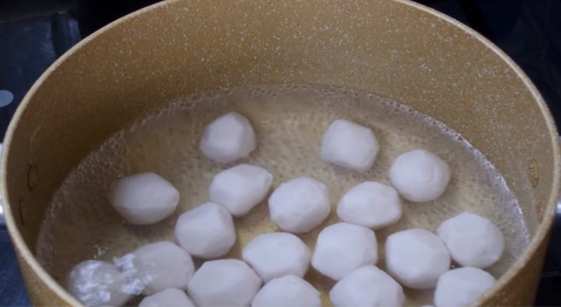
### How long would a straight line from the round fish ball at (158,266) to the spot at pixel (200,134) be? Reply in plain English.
Straight line: 86 mm.

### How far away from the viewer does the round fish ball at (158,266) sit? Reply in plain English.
Estimated at 447 mm.

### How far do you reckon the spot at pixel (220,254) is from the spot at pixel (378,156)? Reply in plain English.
They're about 94 mm apart.

